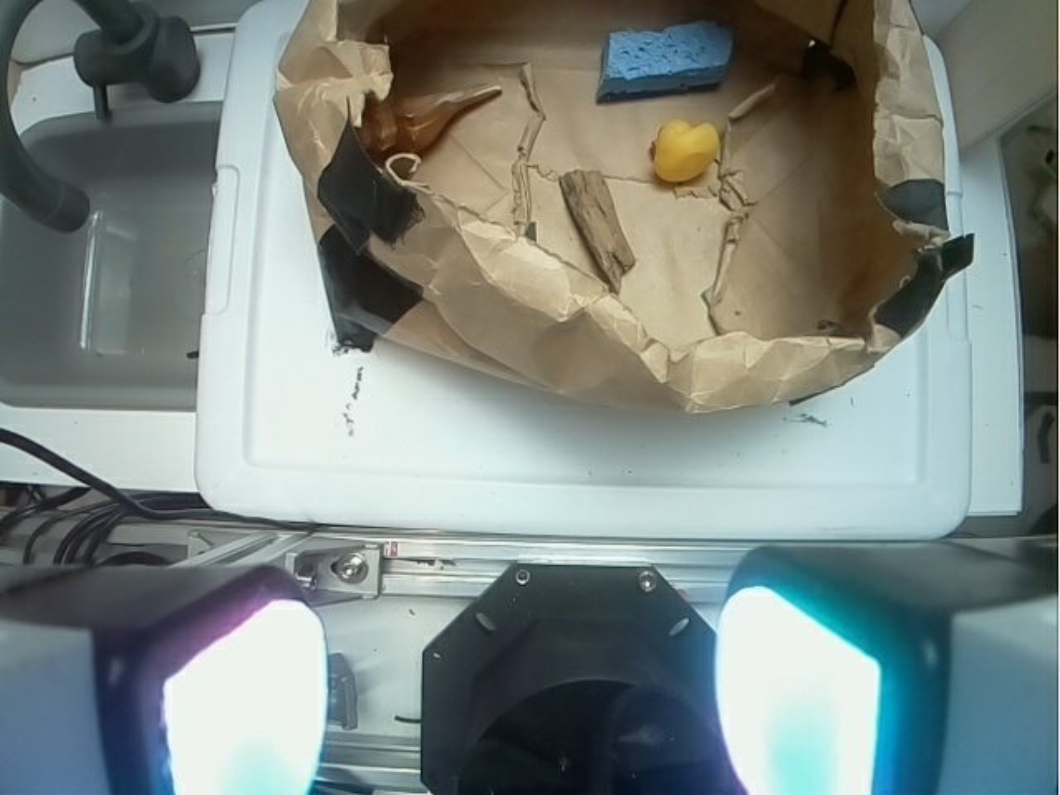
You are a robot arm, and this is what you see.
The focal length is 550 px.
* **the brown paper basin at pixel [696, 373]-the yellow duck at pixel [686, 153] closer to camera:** brown paper basin
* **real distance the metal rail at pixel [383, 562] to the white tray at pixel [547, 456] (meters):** 0.101
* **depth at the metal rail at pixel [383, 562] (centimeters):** 28.1
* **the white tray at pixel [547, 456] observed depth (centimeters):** 27.9
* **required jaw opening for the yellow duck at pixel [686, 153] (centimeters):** 3.3
